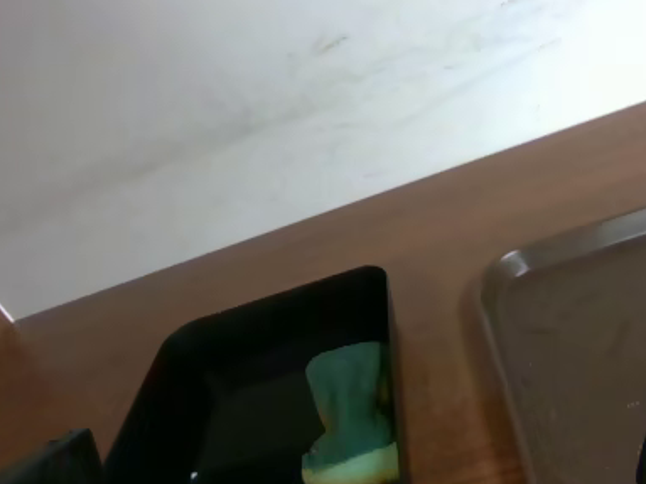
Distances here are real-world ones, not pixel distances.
distance from the point at (226, 419) to the point at (250, 326)?
=> 71 mm
Please determine whether the point at (152, 169) is closer to the camera than the point at (365, 331). (yes/no)
=> no
Report the point-to-point distance between the point at (152, 169) and the point at (365, 331).
=> 349 mm
What distance is the point at (37, 41) from the camera at?
=> 585 mm
distance camera the point at (226, 419)
=> 401 mm
how far apart the point at (10, 86) and the point at (37, 41)
=> 61 mm
